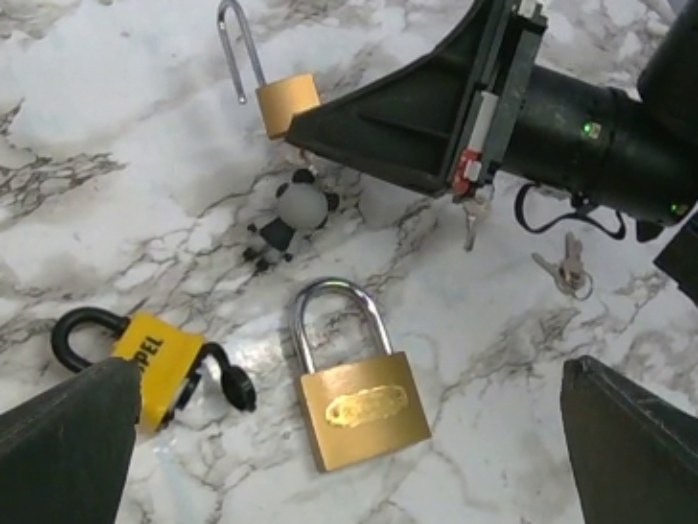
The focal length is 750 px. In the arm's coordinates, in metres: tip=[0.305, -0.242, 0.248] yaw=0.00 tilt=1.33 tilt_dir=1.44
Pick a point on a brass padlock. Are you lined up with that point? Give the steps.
Brass padlock: pixel (363, 405)
Going straight down, the gripper lands at: (120, 510)
Error right in the image ≈ 0.112 m
Error up in the image ≈ 0.058 m
Image right, in the arm's axes = (cos(yaw), sin(yaw)) = (cos(0.00), sin(0.00)) = (1.000, 0.000)
Image up, in the arm's axes = (-sin(yaw), cos(yaw)) = (0.000, 1.000)
Move = error right × image right + error up × image up = 0.112 × (1.000, 0.000) + 0.058 × (0.000, 1.000) = (0.112, 0.058) m
Target = tip + move = (0.305, -0.242) + (0.112, 0.058) = (0.417, -0.184) m
Distance to move = √(0.112² + 0.058²) = 0.126 m
Lined up (within 0.02 m)? 0.126 ≥ 0.02, so no
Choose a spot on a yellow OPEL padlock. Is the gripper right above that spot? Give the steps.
Yellow OPEL padlock: pixel (167, 356)
Going straight down, the gripper lands at: (120, 510)
Error right in the image ≈ 0.007 m
Error up in the image ≈ 0.065 m
Image right, in the arm's axes = (cos(yaw), sin(yaw)) = (cos(0.00), sin(0.00)) = (1.000, 0.000)
Image up, in the arm's axes = (-sin(yaw), cos(yaw)) = (0.000, 1.000)
Move = error right × image right + error up × image up = 0.007 × (1.000, 0.000) + 0.065 × (0.000, 1.000) = (0.007, 0.065) m
Target = tip + move = (0.305, -0.242) + (0.007, 0.065) = (0.312, -0.177) m
Distance to move = √(0.007² + 0.065²) = 0.065 m
Lined up (within 0.02 m)? 0.065 ≥ 0.02, so no
